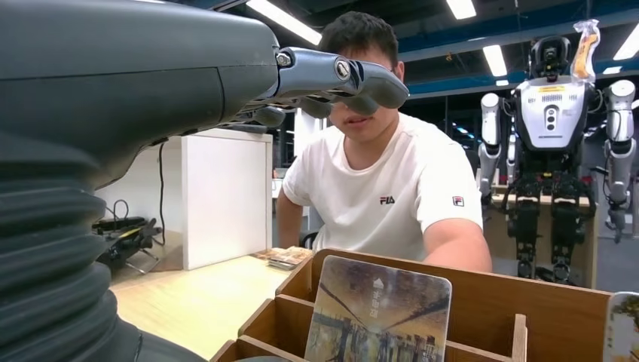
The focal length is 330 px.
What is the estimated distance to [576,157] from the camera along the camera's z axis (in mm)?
1670
